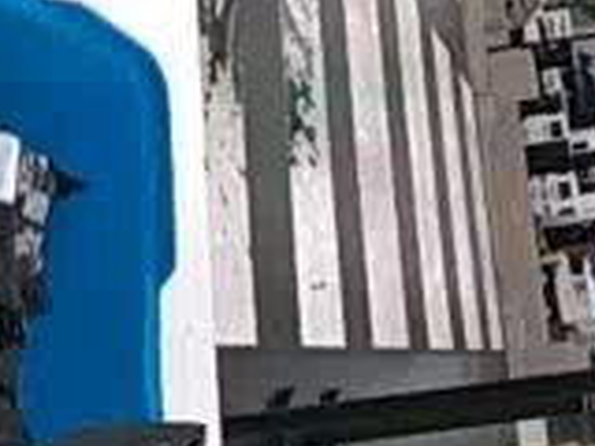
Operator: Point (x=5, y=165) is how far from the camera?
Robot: approx. 0.4 m
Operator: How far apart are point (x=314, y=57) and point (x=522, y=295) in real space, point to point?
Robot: approx. 4.6 m
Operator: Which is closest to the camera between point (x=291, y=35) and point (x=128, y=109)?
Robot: point (x=128, y=109)
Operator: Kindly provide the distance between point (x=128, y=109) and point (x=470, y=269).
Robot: approx. 5.3 m
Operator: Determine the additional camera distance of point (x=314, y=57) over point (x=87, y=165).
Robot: approx. 2.8 m
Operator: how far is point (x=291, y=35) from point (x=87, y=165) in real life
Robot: approx. 2.7 m
